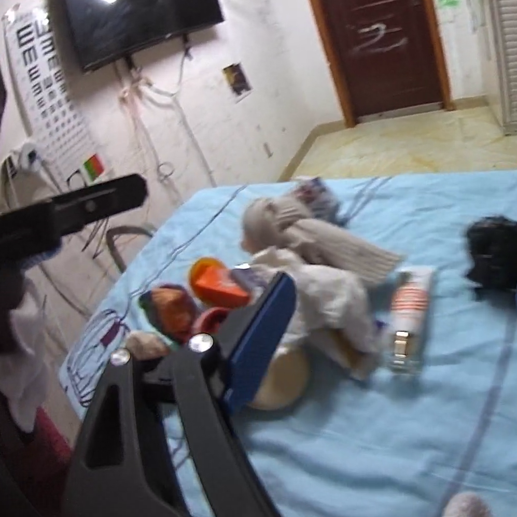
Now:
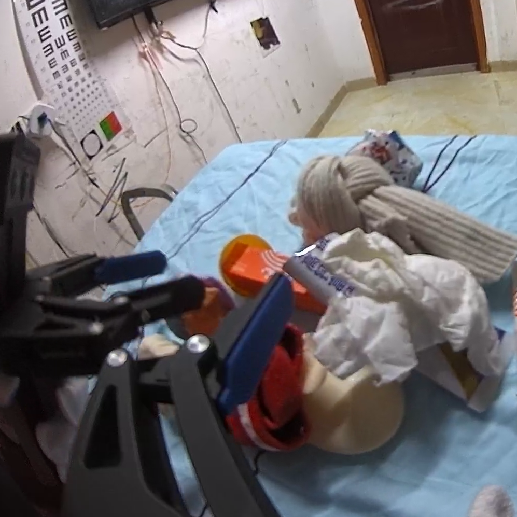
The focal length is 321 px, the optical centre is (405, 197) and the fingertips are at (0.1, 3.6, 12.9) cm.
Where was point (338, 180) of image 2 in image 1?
[268, 215]
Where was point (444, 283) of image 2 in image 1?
[326, 281]
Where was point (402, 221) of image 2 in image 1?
[311, 243]
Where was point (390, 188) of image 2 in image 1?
[307, 220]
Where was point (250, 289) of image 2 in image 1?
[210, 297]
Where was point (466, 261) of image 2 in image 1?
[356, 271]
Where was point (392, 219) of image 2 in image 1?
[304, 242]
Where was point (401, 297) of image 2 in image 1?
[298, 290]
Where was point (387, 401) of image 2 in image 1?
[293, 369]
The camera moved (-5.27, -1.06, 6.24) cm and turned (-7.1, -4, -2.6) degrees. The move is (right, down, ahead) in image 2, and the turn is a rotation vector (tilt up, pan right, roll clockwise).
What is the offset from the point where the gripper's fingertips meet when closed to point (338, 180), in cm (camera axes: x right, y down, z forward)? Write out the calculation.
In image 1: (268, 215)
Lens distortion: too large to triangulate
Estimated depth: about 17.8 cm
Right of the camera = (x - centre x) * depth / focal length = (338 - 405) * 17.8 / 321 = -3.7 cm
Down from the camera = (y - centre y) * depth / focal length = (180 - 197) * 17.8 / 321 = -0.9 cm
Offset = (right, down, depth) - fingertips = (-3.7, -0.9, 17.8) - (0.1, 3.6, 12.9) = (-3.8, -4.5, 4.9) cm
Between the fingers? no
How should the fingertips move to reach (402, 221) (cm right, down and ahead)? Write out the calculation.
In image 1: (311, 243)
Lens distortion: too large to triangulate
Estimated depth: about 17.2 cm
Right of the camera = (x - centre x) * depth / focal length = (402 - 405) * 17.2 / 321 = -0.2 cm
Down from the camera = (y - centre y) * depth / focal length = (221 - 197) * 17.2 / 321 = 1.3 cm
Offset = (right, down, depth) - fingertips = (-0.2, 1.3, 17.2) - (0.1, 3.6, 12.9) = (-0.3, -2.3, 4.3) cm
Between the fingers? no
